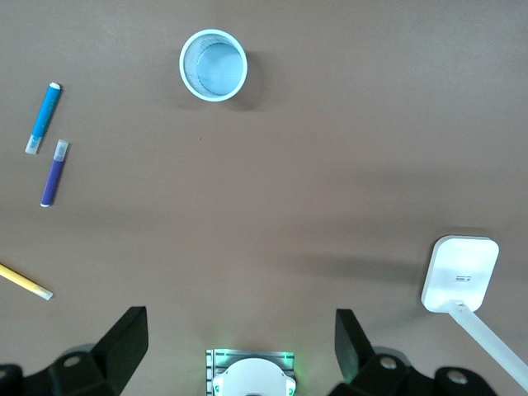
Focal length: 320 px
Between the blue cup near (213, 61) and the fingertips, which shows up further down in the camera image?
the fingertips
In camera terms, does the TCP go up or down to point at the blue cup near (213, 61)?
up
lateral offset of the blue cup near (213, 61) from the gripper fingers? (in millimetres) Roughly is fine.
left: 70
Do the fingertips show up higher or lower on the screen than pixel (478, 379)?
higher
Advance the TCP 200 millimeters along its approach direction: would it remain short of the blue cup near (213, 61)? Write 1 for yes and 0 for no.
1
